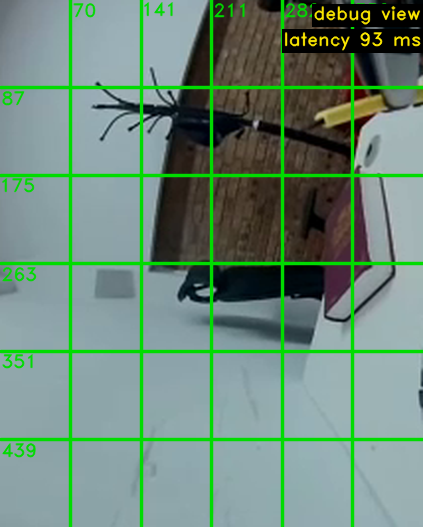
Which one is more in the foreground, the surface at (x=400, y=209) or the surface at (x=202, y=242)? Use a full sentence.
Looking at the surface at (x=400, y=209) and the surface at (x=202, y=242), the camera sits closer to the surface at (x=400, y=209).

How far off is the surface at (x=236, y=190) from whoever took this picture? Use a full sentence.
Relative to the camera, the surface at (x=236, y=190) sits at a depth of 1.995 metres.

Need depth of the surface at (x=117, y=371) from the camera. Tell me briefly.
The camera depth at the surface at (x=117, y=371) is 0.598 metres.

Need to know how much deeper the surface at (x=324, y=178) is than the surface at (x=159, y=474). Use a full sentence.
The distance from the camera to the surface at (x=324, y=178) exceeds that to the surface at (x=159, y=474) by 1.694 metres.

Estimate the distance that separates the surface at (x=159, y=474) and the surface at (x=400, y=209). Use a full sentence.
The surface at (x=400, y=209) lies at a distance from the surface at (x=159, y=474) of about 0.489 metres.

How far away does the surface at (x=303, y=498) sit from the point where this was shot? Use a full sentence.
By my estimate, the surface at (x=303, y=498) is 0.248 metres from the camera.

